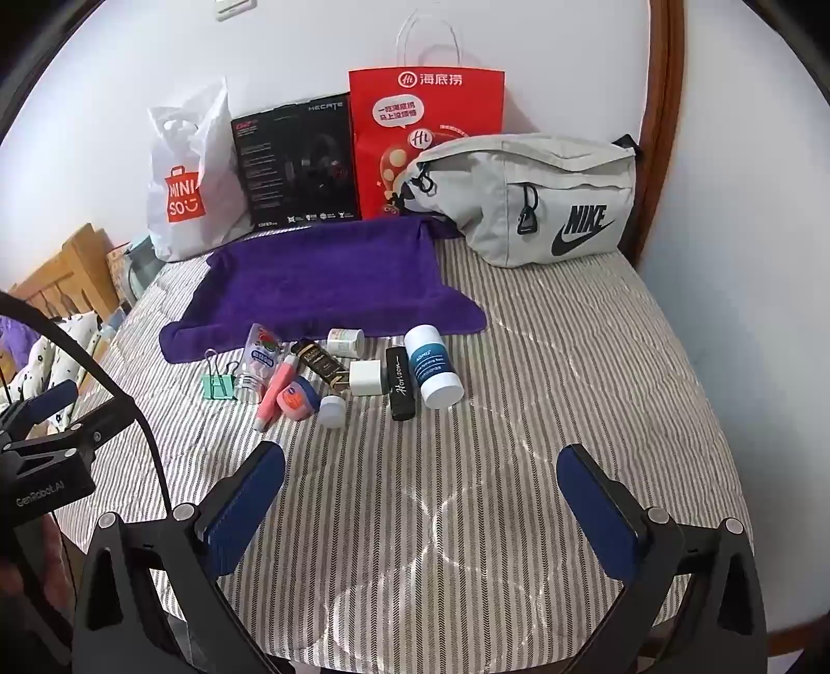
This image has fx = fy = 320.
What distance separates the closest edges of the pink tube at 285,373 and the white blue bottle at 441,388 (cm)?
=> 11.4
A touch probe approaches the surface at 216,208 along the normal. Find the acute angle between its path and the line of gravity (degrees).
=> 79
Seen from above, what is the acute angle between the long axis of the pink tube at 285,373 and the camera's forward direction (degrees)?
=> 16
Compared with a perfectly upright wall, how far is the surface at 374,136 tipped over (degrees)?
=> 2
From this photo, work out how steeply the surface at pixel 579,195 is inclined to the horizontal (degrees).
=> 45
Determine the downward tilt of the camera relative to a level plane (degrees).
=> 46
